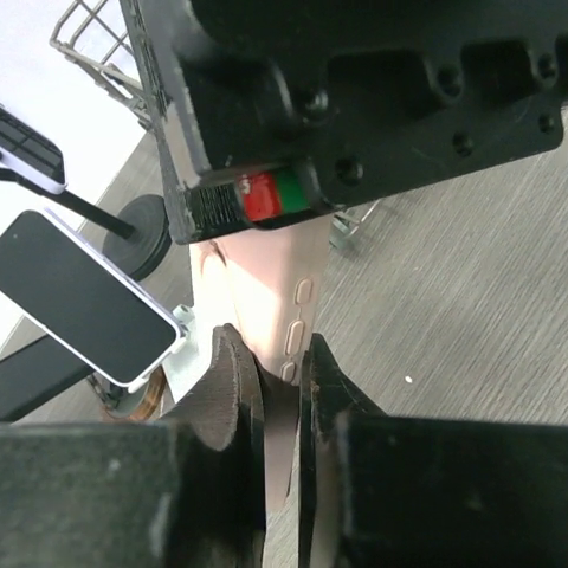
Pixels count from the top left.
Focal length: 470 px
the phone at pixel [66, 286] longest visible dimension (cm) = 14.7
